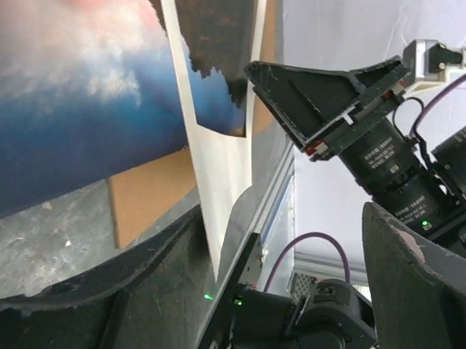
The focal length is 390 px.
Which way is the thin brown backing board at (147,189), left or right of the gripper jaws?
=> left
What's the approach-axis offset to the thin brown backing board from the fingertips?
=> 2.3 inches
